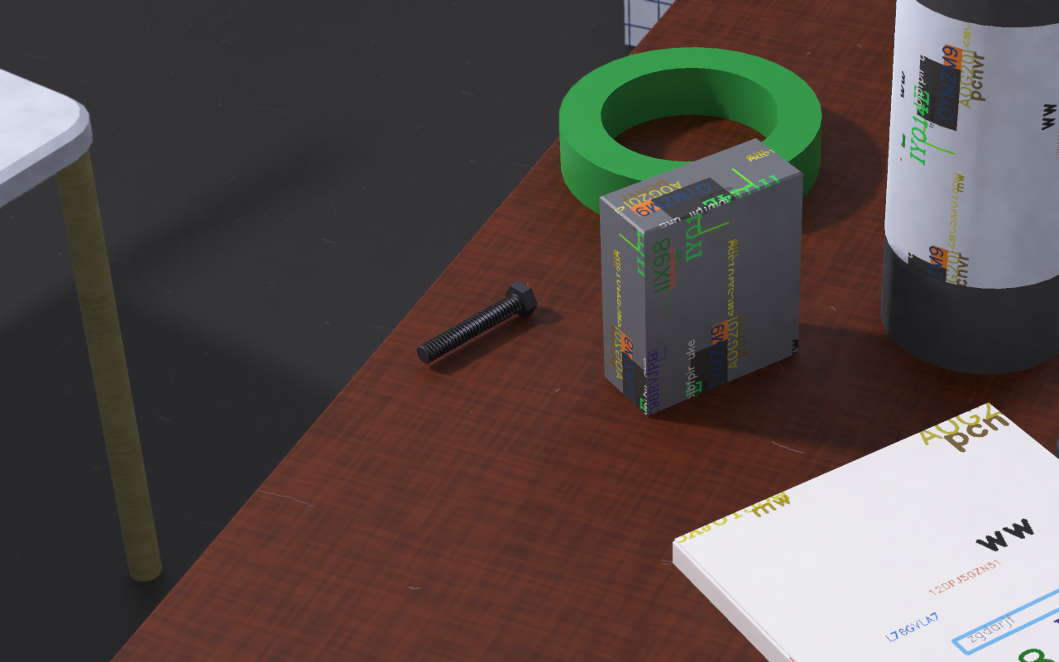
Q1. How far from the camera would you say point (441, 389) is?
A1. 94.1 cm

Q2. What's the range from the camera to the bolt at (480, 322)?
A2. 96.1 cm

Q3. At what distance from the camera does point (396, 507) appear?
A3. 88.6 cm

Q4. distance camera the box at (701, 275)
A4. 89.9 cm

